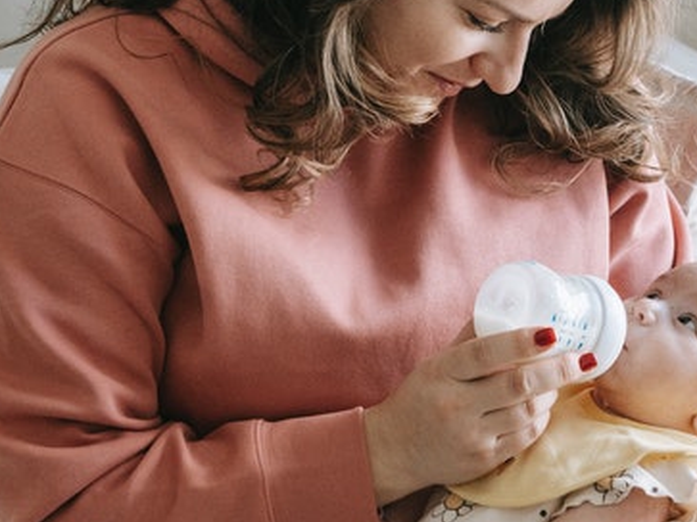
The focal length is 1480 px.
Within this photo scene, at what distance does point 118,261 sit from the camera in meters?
1.15

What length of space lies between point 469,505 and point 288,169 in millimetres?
303

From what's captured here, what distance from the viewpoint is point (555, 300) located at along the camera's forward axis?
1067 millimetres

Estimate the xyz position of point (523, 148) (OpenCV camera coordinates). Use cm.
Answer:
(16, -10, 135)

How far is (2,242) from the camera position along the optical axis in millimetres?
1143

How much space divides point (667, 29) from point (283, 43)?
0.37 m

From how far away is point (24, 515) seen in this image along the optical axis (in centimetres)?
115

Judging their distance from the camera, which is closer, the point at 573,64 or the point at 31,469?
the point at 31,469

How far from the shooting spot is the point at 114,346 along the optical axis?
1163 millimetres

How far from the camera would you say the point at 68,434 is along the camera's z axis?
3.78 ft

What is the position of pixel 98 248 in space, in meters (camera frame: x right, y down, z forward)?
(-0.19, -0.01, 1.14)

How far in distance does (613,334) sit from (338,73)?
0.98ft

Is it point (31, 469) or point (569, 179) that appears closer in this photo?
point (31, 469)

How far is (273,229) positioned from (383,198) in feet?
0.45

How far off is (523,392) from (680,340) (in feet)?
0.66

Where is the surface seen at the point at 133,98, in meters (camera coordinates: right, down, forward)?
(-0.17, -0.13, 1.17)

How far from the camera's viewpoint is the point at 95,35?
120 cm

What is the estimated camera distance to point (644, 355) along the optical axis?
1206 millimetres

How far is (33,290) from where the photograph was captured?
114 centimetres

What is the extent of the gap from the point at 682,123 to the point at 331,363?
504 mm
